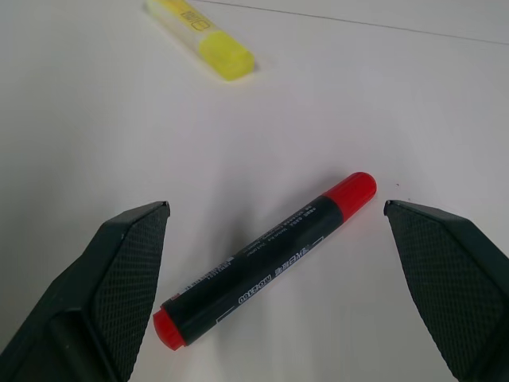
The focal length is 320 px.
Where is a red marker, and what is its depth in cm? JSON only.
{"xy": [266, 259], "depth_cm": 13.2}
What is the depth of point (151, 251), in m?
0.09
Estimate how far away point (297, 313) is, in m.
0.13
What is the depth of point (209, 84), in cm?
20.2
